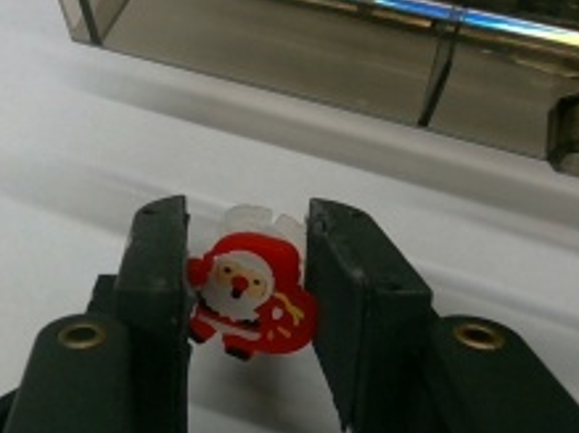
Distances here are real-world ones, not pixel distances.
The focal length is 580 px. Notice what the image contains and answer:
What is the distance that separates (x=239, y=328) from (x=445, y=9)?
2.36 inches

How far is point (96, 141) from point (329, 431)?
93 millimetres

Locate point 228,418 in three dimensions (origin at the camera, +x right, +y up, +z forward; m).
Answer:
(-0.012, -0.040, 0.114)

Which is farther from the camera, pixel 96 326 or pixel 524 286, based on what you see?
pixel 524 286

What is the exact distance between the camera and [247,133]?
0.156 metres

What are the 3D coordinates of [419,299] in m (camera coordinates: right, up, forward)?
(0.016, -0.010, 0.074)

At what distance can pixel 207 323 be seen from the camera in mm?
91

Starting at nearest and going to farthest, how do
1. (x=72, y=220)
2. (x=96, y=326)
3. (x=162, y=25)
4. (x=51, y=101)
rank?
1. (x=96, y=326)
2. (x=162, y=25)
3. (x=72, y=220)
4. (x=51, y=101)

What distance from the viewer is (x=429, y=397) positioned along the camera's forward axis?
2.87 inches

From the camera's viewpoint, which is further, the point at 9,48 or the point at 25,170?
the point at 9,48

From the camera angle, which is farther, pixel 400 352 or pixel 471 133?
pixel 471 133

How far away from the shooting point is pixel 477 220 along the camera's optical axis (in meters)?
0.147

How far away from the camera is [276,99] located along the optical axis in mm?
164

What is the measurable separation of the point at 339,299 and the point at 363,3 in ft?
0.161

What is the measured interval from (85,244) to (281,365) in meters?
0.054

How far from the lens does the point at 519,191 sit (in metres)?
0.153

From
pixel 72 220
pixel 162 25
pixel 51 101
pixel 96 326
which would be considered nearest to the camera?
pixel 96 326

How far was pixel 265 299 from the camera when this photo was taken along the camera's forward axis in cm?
9.0

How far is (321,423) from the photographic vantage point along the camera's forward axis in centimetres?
11.5

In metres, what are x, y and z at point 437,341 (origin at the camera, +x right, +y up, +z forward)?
(0.017, -0.015, 0.072)

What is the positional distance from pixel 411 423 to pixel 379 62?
62mm

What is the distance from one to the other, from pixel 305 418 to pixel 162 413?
0.049 meters

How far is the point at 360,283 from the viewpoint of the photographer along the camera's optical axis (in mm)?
76
